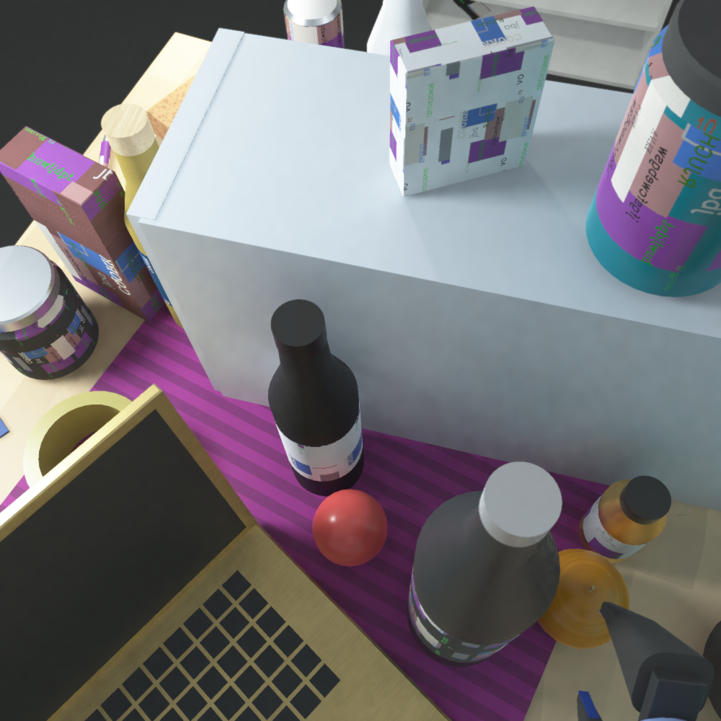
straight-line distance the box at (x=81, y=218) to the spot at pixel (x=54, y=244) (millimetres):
108
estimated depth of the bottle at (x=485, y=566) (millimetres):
334
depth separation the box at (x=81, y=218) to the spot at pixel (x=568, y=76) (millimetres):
1116
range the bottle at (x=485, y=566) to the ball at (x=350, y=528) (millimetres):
207
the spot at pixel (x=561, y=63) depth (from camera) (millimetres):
1674
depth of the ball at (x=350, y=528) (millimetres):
529
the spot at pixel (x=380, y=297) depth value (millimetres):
429
